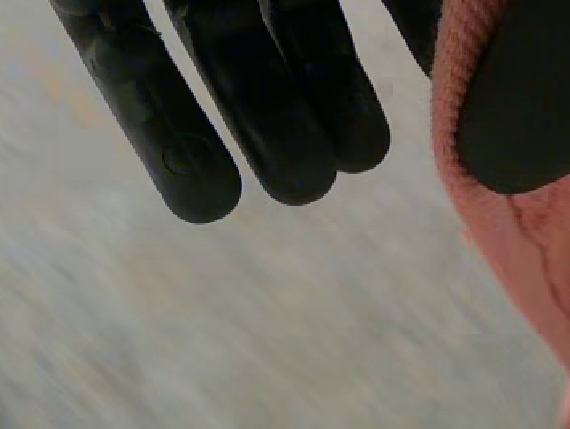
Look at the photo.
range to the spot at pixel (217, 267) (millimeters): 545
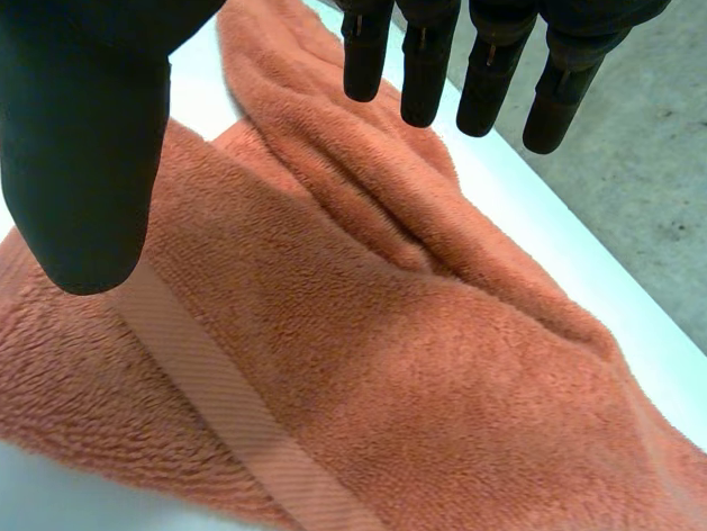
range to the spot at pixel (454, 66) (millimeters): 676
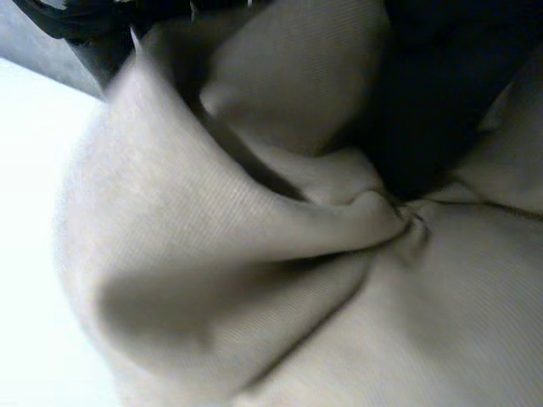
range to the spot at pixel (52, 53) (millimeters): 467
